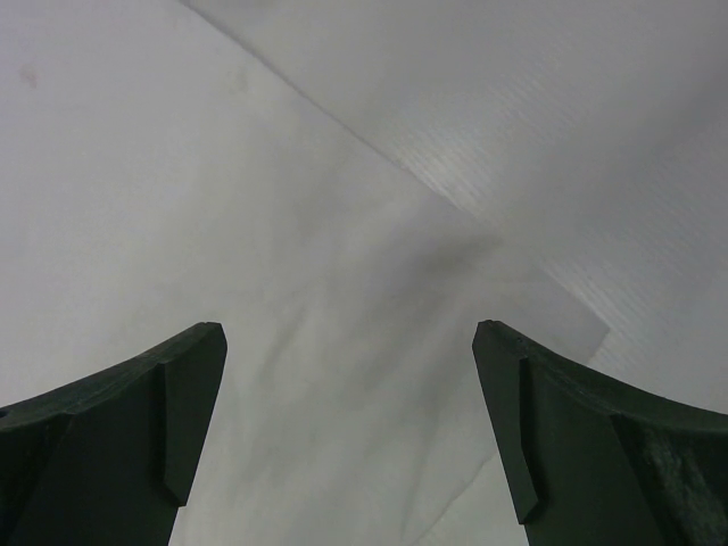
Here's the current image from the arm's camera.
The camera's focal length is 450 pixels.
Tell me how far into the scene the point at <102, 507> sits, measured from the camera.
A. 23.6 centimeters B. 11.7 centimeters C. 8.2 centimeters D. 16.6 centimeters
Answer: C
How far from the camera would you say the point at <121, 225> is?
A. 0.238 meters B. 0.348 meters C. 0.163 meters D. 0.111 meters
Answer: A
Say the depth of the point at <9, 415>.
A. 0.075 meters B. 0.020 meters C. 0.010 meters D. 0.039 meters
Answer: A
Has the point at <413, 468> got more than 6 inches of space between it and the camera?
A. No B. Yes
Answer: B
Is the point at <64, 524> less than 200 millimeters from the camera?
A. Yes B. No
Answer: A
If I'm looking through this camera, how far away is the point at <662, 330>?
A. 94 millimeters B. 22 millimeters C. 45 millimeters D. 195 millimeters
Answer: D
